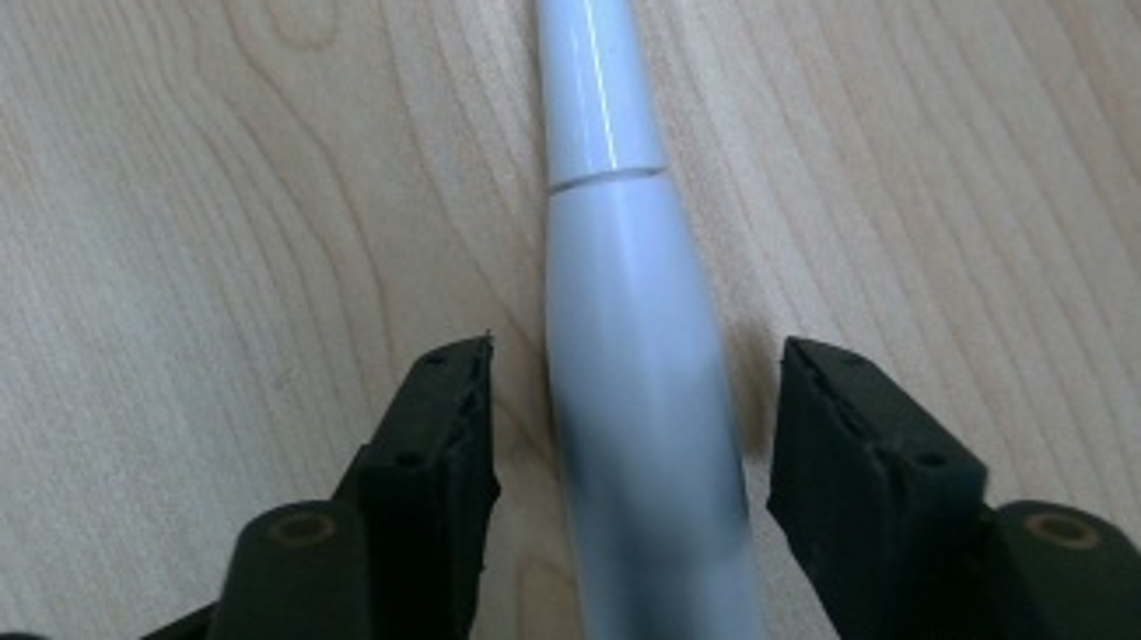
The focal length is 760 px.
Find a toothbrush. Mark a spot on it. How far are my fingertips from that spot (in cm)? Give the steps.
Where the fingertips would meet: pixel (632, 393), depth ≈ 11.2 cm
Toothbrush: pixel (642, 410), depth ≈ 8.4 cm
Forward = object depth − fingertip depth = 8.4 − 11.2 = -2.8 cm
Right of the fingertips ≈ -0.1 cm
Down from the fingertips ≈ 0.0 cm
Total distance = √(forward² + right² + down²) = √((-2.8)² + (-0.1)² + 0.0²) = 2.8 cm
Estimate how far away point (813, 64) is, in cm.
11.2
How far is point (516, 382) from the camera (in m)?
0.12
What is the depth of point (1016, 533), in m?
0.07
